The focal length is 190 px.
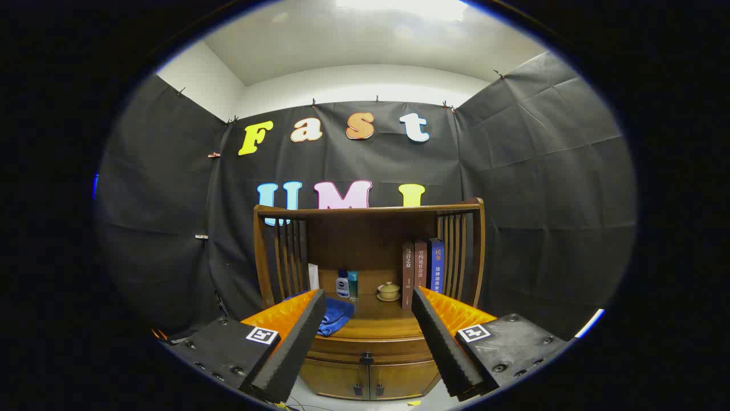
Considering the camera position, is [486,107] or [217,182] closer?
[486,107]

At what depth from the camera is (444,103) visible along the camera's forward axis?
127.8 centimetres

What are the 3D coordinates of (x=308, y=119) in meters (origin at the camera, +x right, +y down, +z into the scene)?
(-0.459, -0.824, 1.211)

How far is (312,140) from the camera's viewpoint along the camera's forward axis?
1.180 m

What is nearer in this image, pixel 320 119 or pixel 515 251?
pixel 515 251

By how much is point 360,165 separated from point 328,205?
1.165 ft

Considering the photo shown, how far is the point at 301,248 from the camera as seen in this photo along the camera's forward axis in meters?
0.707

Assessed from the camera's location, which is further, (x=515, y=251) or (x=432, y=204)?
(x=432, y=204)

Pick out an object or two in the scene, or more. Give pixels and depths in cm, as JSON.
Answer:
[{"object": "countertop", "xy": [376, 321], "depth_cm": 47.9}, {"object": "brown wooden cabinet", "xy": [368, 342], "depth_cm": 36.3}, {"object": "little lidded teapot", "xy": [389, 291], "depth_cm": 62.2}, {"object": "teal container", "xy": [353, 283], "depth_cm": 65.6}, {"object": "blue cloth", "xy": [335, 315], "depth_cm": 44.6}]

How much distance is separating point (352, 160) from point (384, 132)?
33.5 cm

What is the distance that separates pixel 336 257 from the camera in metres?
0.755

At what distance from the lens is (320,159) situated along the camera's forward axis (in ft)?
3.795

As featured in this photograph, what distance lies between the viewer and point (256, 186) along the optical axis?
1.103 meters

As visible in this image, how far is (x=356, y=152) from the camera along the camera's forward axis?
1169mm

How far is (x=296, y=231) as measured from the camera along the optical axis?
2.194 feet

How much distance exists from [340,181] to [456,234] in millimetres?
807

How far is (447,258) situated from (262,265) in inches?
22.53

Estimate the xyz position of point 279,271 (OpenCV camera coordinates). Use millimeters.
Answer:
(-272, 204, 500)
